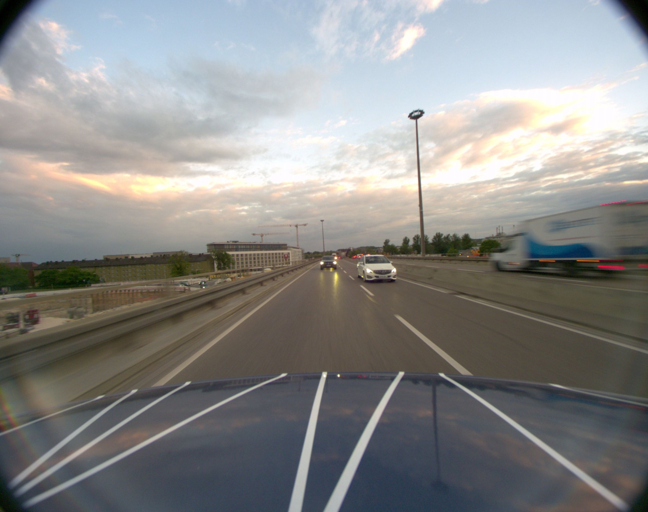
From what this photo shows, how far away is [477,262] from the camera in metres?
23.2

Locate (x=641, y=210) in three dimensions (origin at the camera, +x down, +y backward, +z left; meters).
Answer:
(-1.67, -7.98, -11.08)

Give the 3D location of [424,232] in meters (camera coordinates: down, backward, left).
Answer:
(-5.68, -48.78, -21.30)

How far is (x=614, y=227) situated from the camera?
8.72 metres

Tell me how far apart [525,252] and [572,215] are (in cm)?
316

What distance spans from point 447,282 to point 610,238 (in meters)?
5.96

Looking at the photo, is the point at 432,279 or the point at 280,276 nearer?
the point at 432,279

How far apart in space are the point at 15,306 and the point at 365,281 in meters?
101

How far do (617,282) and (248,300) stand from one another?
14.1 meters

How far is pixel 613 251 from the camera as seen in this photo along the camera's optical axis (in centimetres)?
877

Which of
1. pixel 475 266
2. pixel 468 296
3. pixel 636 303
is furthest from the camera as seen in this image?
pixel 475 266

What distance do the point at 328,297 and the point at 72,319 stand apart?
54.4 metres

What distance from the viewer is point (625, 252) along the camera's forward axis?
8447 mm

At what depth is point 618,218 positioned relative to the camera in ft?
28.3

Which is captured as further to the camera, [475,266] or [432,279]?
[475,266]

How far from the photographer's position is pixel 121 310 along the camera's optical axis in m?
53.3

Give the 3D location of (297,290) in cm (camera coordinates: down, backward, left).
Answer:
(158, -1121, 137)

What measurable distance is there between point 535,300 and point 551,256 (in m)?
7.54

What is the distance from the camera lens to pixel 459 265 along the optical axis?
2373 cm

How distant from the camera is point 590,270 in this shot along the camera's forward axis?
9.85 m

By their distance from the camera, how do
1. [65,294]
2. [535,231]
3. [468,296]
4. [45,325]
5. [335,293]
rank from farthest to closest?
1. [65,294]
2. [45,325]
3. [535,231]
4. [335,293]
5. [468,296]

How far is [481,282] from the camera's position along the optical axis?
332 inches
